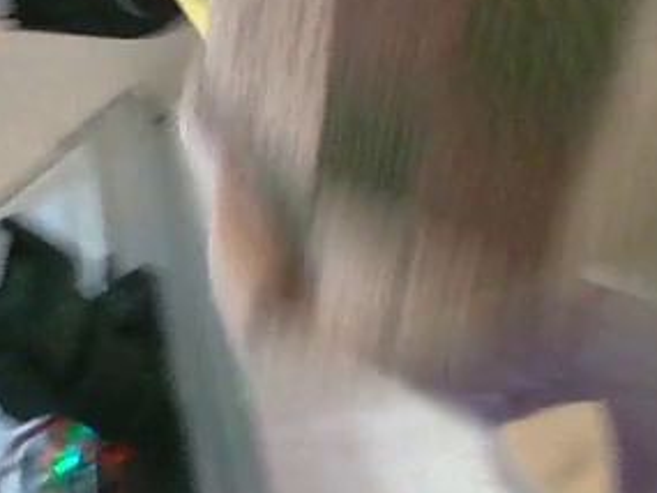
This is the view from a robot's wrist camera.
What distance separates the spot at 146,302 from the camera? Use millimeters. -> It's roughly 588 mm from the lens.
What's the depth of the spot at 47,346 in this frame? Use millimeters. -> The depth is 461 mm.
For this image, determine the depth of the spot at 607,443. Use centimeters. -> It's 36.9 cm away.
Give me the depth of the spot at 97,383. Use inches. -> About 19.6 in from the camera.
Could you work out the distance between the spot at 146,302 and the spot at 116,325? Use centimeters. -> It's about 4.1 cm.
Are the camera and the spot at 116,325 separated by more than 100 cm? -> No
